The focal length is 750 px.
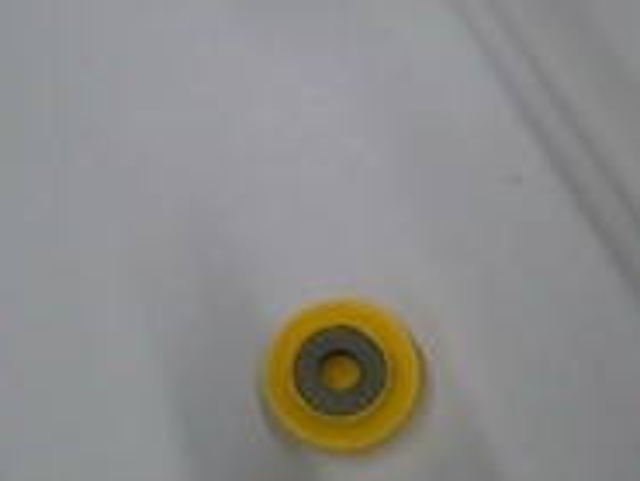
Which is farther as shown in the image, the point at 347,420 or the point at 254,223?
the point at 254,223

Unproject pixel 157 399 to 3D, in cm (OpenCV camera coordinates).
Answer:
(-3.4, 3.3, 15.3)

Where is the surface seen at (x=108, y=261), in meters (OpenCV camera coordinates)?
(-0.048, 0.005, 0.168)

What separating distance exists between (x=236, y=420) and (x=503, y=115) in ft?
0.297

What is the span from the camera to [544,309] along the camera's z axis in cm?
15.4

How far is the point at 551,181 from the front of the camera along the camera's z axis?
0.167 m

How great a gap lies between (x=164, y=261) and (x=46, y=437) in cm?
4.5

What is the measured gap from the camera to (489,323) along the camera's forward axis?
0.154 m

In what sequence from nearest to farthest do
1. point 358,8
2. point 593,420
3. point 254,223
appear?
1. point 593,420
2. point 254,223
3. point 358,8

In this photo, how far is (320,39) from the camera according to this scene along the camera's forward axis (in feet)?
0.622

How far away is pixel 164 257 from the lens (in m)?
0.167

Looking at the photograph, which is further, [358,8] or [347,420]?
[358,8]

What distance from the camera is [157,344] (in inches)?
6.22

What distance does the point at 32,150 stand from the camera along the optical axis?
0.183 metres

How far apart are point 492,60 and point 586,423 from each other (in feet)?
0.283

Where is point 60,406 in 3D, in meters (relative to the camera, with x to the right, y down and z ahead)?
(-0.055, 0.035, 0.154)

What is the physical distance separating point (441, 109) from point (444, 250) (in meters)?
0.036

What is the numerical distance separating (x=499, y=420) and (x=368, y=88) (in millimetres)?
82

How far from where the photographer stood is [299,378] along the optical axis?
14.9 cm

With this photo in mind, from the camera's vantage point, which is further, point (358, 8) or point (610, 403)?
point (358, 8)

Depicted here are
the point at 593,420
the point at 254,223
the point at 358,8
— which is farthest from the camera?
the point at 358,8

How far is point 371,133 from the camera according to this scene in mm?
176

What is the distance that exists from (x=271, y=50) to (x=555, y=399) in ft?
0.347
